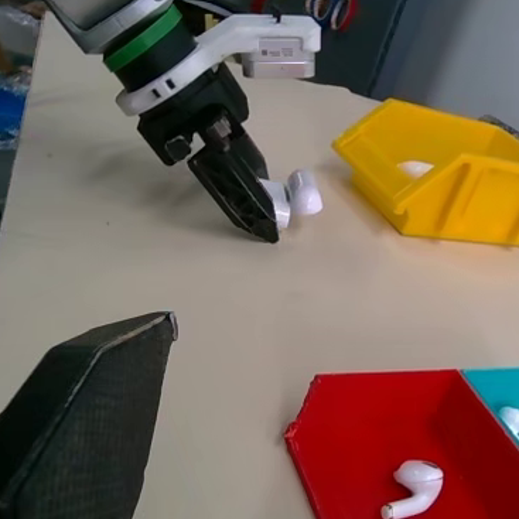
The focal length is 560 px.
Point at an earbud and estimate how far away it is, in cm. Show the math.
Location: (420, 475)
Endpoints: (405, 516), (424, 461)
Size in pixels = √((424 − 405)² + (516 − 461)²) = 58 px
True size ≈ 2.4 cm
Depth = focal length × true size / size in pixels = 560 × 2.4 / 58 = 23.2 cm
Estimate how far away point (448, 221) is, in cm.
45.5
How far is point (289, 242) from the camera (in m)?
0.378
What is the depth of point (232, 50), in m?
0.313
